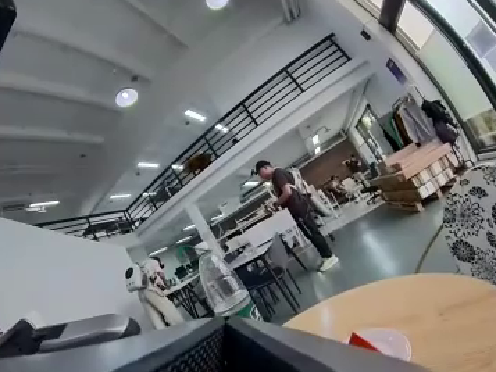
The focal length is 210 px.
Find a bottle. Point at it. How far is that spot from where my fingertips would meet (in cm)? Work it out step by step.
Where the fingertips would meet: pixel (214, 317), depth ≈ 10.7 cm
Bottle: pixel (228, 294), depth ≈ 41.0 cm
Ahead = object depth - fingertip depth = 41.0 - 10.7 = 30.3 cm
Right of the fingertips ≈ 0.9 cm
Down from the fingertips ≈ 10.2 cm
Distance = sqrt(ahead^2 + right^2 + down^2) = sqrt(30.3^2 + 0.9^2 + 10.2^2) = 32.0 cm
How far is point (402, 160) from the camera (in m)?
2.246
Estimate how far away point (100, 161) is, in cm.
575.5
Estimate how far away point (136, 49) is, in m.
3.822
